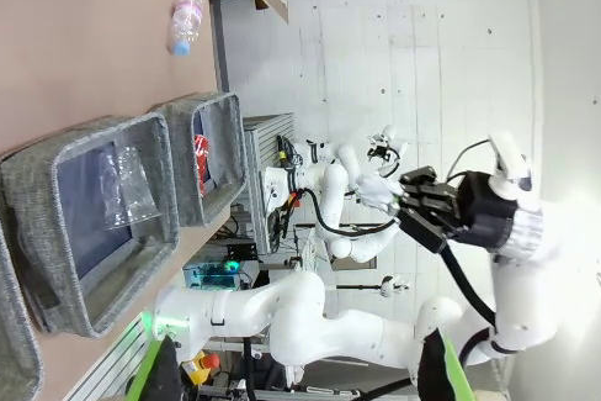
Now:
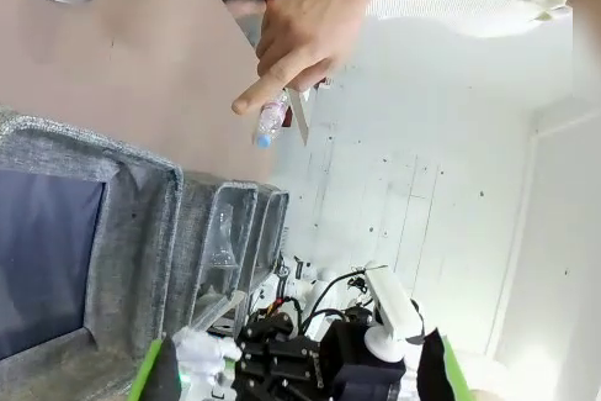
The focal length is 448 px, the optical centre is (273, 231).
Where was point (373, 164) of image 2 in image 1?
[368, 23]
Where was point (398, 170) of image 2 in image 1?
[395, 24]
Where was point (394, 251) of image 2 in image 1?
[412, 108]
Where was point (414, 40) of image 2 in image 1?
out of view
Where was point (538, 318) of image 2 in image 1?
[575, 154]
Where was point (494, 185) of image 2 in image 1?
[500, 19]
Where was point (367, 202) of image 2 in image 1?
[371, 64]
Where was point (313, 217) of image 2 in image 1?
[320, 93]
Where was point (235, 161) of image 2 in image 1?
[149, 84]
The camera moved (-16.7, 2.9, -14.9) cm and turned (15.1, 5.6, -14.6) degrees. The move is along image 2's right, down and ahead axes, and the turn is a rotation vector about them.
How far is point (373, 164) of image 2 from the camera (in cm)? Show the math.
In image 1: (368, 23)
Lens distortion: too large to triangulate
Depth by eye ≈ 382.2 cm
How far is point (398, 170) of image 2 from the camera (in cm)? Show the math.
In image 1: (395, 24)
Lens distortion: too large to triangulate
Depth by eye ≈ 379.2 cm
